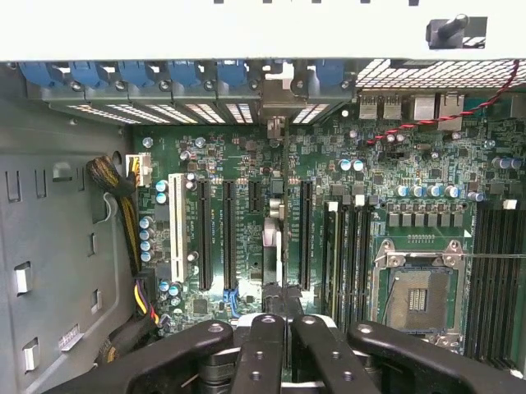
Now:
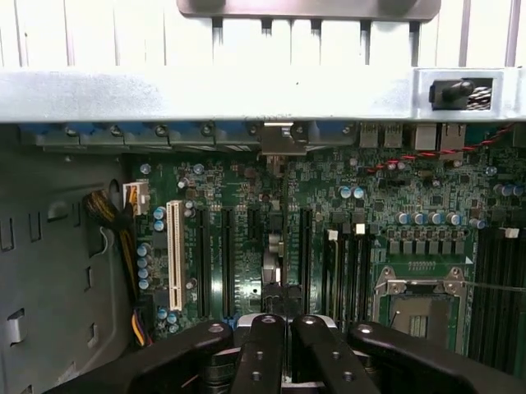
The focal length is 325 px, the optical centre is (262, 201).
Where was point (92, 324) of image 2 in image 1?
[95, 290]
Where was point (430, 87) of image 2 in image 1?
[426, 26]
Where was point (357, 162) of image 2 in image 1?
[356, 134]
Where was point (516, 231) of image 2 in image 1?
[514, 202]
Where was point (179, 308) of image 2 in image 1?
[181, 280]
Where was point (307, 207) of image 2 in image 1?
[308, 180]
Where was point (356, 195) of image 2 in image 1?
[356, 168]
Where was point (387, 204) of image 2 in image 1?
[386, 177]
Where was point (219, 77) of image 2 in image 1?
[222, 16]
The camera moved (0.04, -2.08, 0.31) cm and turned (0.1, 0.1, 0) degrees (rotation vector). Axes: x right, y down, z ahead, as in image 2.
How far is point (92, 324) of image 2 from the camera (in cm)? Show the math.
In image 1: (95, 290)
Lens distortion: small
Corrected for the turn = (95, 290) rotated by (-0.1, -0.1, 0) degrees = (94, 291)
Disparity in y = 291 - 324 = -33 px
Pixels from centre = 291 - 201 = 90 px
Depth = (focal length · move down - pixels from centre · move ahead) / disparity = (325 · (-2.08) - 90 · 0.31) / (-33) = (-676 - 27.9) / (-33) = -703.9 / (-33) = 21.3 cm
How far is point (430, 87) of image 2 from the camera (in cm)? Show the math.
In image 1: (426, 26)
Lens distortion: small
Corrected for the turn = (426, 26) rotated by (-0.1, -0.1, 0) degrees = (425, 27)
Disparity in y = 27 - 87 = -60 px
Pixels from centre = 27 - 201 = -174 px
Depth = (focal length · move down - pixels from centre · move ahead) / disparity = (325 · (-2.08) - (-174) · 0.31) / (-60) = (-676 - (-53.94)) / (-60) = -622.06 / (-60) = 10.4 cm
